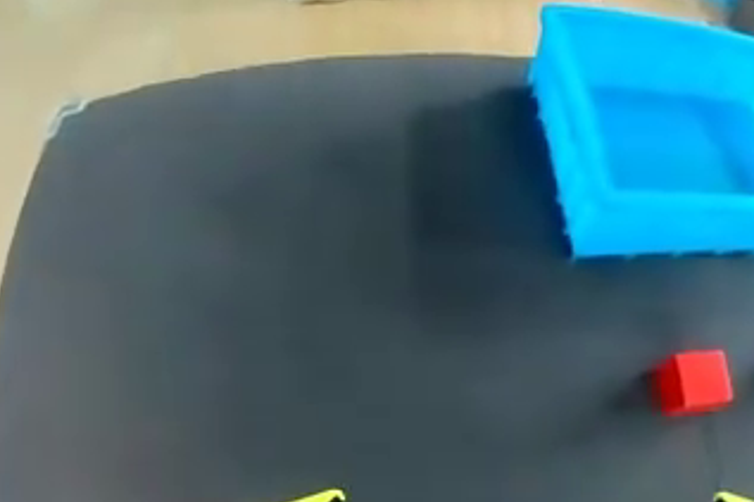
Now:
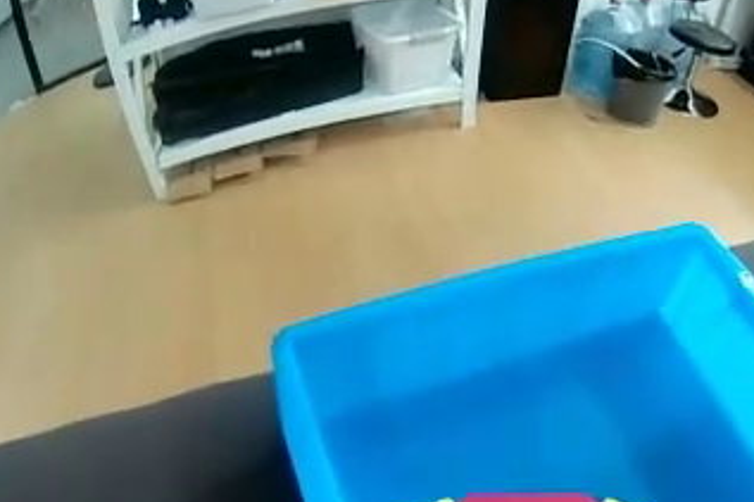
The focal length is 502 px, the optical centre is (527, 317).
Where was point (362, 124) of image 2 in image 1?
out of view
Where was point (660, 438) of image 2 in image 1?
[740, 165]
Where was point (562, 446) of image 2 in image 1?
[680, 142]
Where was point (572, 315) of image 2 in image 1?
[701, 72]
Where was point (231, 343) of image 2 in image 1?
hidden
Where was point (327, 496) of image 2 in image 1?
[569, 71]
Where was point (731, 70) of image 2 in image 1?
out of view
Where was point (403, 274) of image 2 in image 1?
hidden
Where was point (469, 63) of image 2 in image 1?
out of view
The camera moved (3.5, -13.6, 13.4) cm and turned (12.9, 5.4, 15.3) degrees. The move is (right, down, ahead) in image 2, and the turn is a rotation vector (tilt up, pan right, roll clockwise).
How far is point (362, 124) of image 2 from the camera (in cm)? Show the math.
Same point in image 1: out of view, so can't triangulate
Depth ≈ 159.9 cm
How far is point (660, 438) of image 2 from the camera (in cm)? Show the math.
Same point in image 1: (740, 165)
Lens distortion: too large to triangulate
Depth ≈ 25.5 cm
